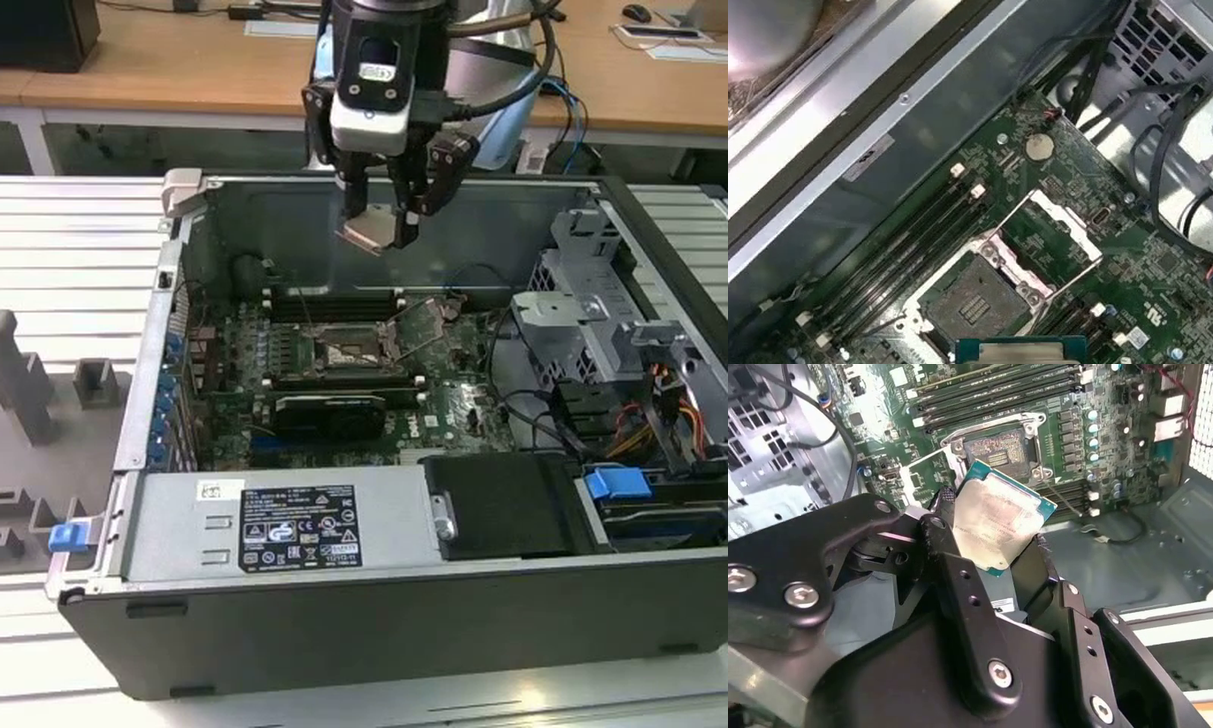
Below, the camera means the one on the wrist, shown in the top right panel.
The spot at pixel [1085, 188] or the spot at pixel [1026, 347], farther from camera?
Answer: spot at pixel [1085, 188]
In this image, which is closer: the spot at pixel [1199, 123] or the spot at pixel [1194, 225]?
Answer: spot at pixel [1199, 123]
distance from camera to the spot at pixel [965, 321] in mm?
Answer: 316
So how far away from us is the spot at pixel [1056, 229] in this picture in mm?
Answer: 324
